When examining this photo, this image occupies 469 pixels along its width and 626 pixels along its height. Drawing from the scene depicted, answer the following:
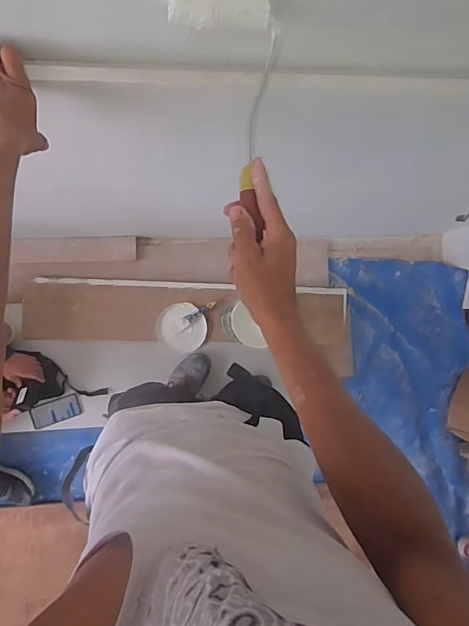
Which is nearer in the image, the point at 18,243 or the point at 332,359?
the point at 18,243

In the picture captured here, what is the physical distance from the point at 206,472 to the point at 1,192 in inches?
13.21

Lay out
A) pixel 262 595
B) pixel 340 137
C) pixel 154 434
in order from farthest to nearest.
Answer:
pixel 340 137 > pixel 154 434 > pixel 262 595

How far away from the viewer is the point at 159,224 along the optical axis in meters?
1.168

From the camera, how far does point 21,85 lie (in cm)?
47.8

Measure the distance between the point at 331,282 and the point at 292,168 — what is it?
484 millimetres

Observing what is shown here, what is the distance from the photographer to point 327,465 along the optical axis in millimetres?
437

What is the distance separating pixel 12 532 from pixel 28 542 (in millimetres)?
60

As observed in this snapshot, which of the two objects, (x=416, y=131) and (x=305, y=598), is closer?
(x=305, y=598)

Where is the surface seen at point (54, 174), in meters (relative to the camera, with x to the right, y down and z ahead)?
(-0.424, -0.323, 0.974)

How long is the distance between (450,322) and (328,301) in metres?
0.538

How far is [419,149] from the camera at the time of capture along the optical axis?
5.051ft

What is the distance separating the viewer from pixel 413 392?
170.8cm

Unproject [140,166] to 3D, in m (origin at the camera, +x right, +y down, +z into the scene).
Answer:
(-0.234, -0.363, 1.048)

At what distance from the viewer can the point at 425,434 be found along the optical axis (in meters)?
1.690

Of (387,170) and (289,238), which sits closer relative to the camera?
(289,238)

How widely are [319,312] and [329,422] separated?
107.6cm

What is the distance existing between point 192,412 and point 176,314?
0.848 m

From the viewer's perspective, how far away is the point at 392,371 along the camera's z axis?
5.571 feet

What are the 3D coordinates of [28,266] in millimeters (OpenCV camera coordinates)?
(-639, -145, 1284)

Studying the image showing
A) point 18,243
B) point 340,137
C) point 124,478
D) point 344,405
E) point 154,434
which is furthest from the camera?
point 340,137

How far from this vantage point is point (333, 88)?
1.434 metres

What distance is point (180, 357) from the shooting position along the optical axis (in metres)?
1.427
